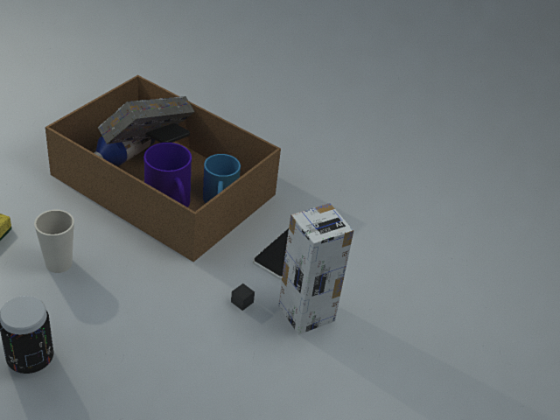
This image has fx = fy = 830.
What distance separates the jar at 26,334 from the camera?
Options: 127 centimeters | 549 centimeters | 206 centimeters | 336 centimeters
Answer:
127 centimeters
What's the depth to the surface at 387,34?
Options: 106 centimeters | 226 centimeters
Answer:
226 centimeters
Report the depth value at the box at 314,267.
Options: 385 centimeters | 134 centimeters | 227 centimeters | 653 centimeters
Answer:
134 centimeters
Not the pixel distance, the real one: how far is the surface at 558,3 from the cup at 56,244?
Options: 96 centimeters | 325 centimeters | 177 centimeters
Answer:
177 centimeters
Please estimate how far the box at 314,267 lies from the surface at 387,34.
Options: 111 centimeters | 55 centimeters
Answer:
111 centimeters
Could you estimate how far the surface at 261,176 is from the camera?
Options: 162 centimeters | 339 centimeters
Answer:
162 centimeters
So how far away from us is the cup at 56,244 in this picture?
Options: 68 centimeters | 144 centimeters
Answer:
144 centimeters
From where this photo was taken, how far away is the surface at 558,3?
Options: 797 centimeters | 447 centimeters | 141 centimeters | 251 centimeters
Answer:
251 centimeters
